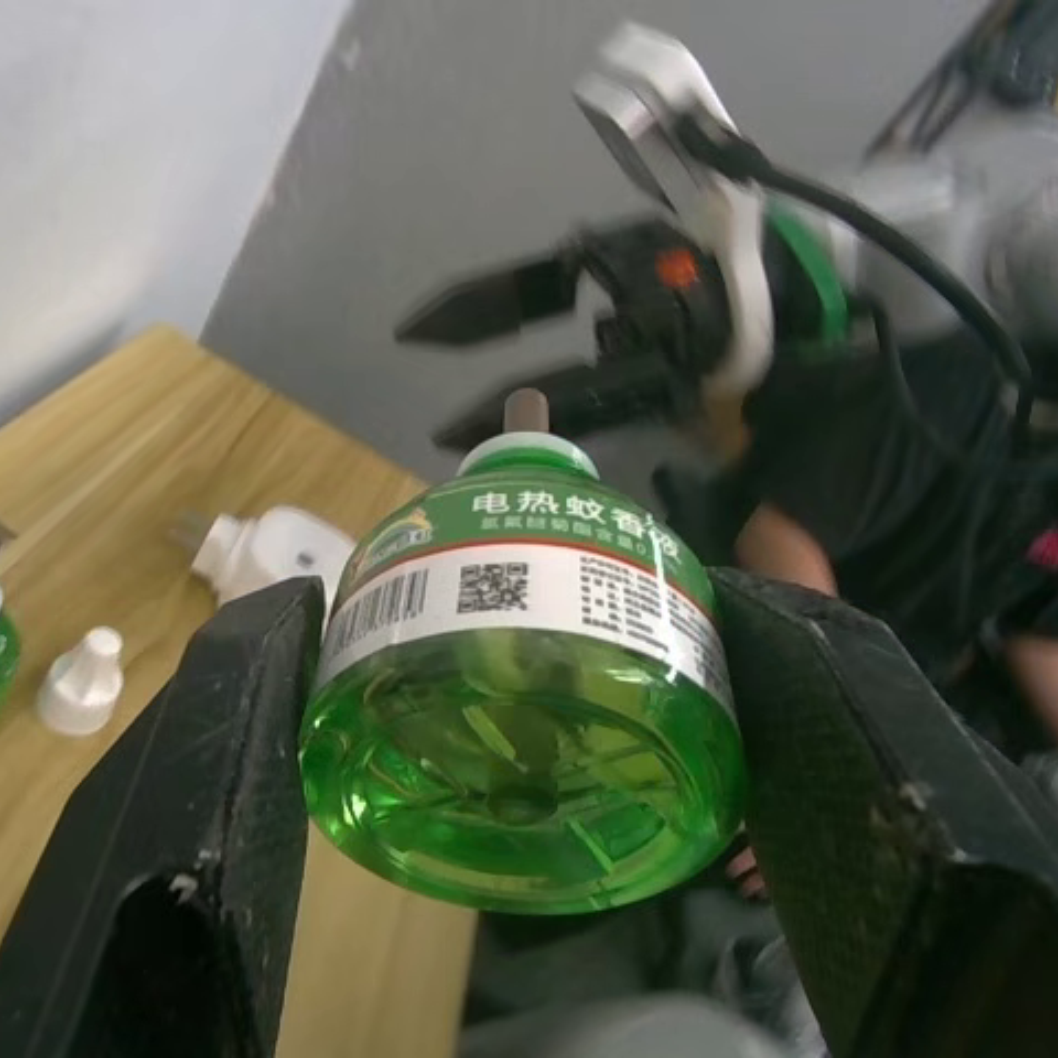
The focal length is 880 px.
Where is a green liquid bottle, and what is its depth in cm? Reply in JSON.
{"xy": [519, 684], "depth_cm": 7.4}
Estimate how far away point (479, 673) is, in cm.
7.5
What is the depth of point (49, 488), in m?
0.402
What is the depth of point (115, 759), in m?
0.067
